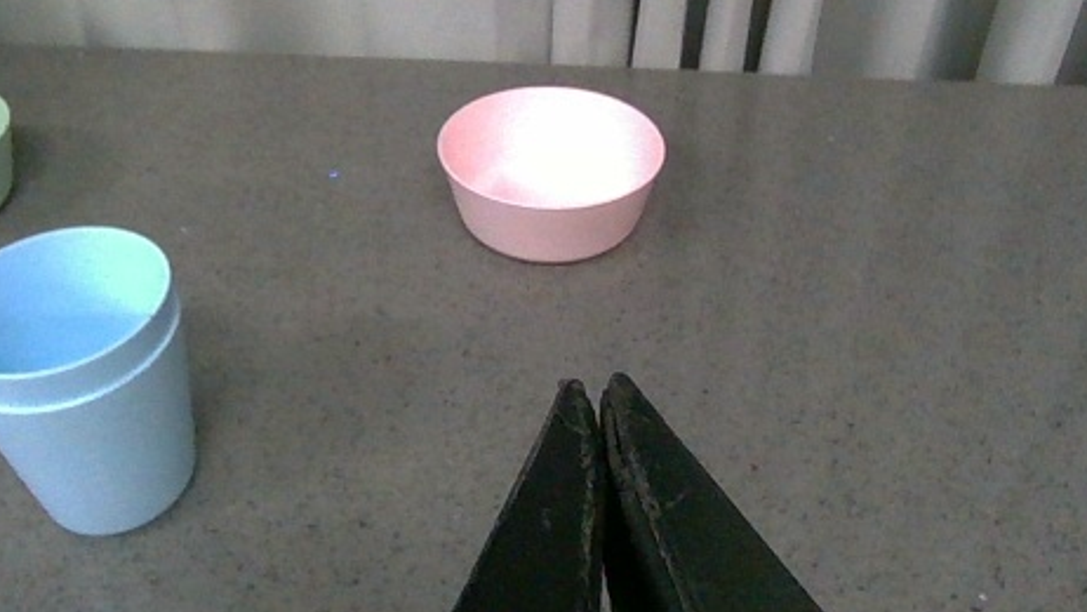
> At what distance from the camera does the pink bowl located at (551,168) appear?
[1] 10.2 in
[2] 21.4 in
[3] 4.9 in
2
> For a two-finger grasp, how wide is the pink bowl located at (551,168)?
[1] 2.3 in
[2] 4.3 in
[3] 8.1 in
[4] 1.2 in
2
